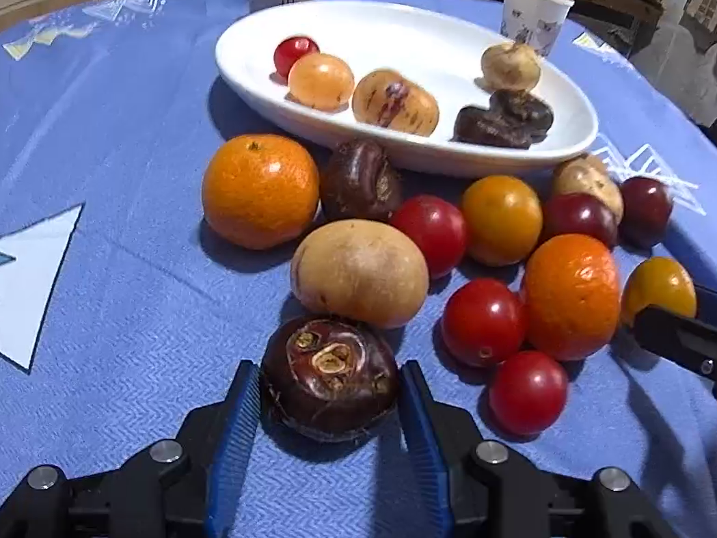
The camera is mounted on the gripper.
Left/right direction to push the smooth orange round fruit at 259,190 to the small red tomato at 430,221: right.
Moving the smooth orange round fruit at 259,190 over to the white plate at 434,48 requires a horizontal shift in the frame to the right.
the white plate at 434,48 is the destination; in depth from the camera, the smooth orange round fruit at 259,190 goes farther
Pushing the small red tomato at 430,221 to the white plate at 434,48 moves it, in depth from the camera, farther
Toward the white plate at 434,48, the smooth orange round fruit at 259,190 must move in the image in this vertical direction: up.
